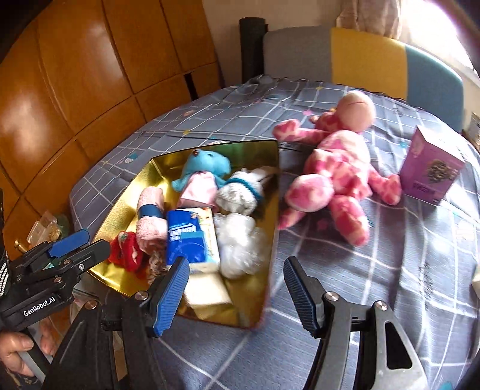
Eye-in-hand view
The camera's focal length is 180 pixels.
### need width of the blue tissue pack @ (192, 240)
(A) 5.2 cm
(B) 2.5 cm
A

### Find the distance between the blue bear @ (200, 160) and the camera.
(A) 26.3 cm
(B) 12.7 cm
A

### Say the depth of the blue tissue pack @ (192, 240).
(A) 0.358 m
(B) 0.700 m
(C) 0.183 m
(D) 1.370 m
C

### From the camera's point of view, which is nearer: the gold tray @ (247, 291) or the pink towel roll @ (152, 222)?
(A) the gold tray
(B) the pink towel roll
A

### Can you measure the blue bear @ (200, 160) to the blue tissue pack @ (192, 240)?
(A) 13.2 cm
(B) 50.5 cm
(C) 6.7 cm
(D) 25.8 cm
A

